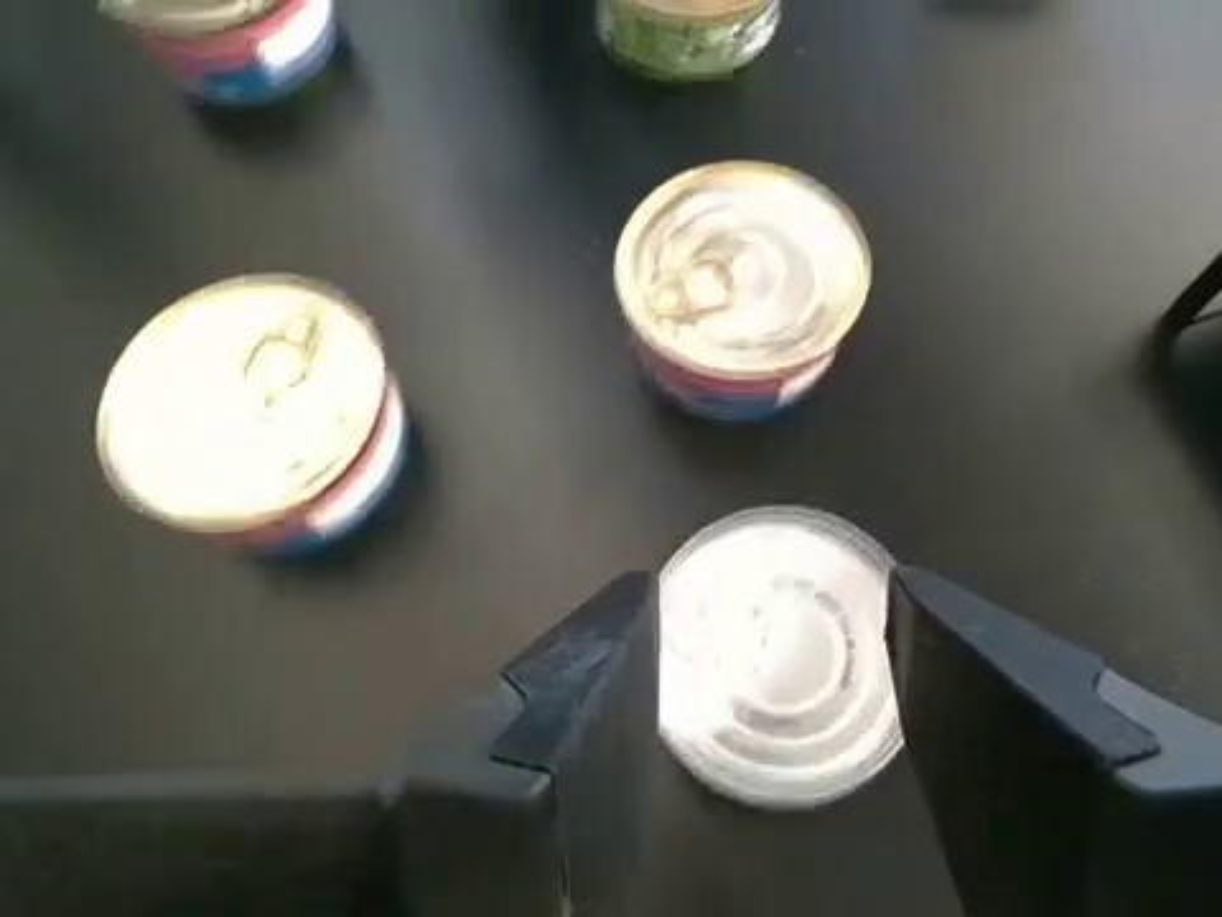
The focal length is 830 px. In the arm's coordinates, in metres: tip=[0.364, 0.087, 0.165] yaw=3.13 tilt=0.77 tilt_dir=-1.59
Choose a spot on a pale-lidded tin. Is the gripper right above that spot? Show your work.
Pale-lidded tin: at (775, 668)
Where the gripper would land: (746, 723)
Offset right in the picture ≈ 0.009 m
Offset up in the picture ≈ 0.016 m
Picture right, in the arm's axes = (cos(yaw), sin(yaw)) = (cos(3.13), sin(3.13)) = (-1.000, 0.012)
Picture up, in the arm's axes = (-sin(yaw), cos(yaw)) = (-0.012, -1.000)
Move = offset right × picture right + offset up × picture up = 0.009 × (-1.000, 0.012) + 0.016 × (-0.012, -1.000) = (-0.009, -0.016) m
Target = tip + move = (0.364, 0.087) + (-0.009, -0.016) = (0.355, 0.071) m
Length of the move = √((-0.009)² + (-0.016)²) = 0.018 m
Lined up (within 0.02 m)? 0.018 < 0.02, so yes
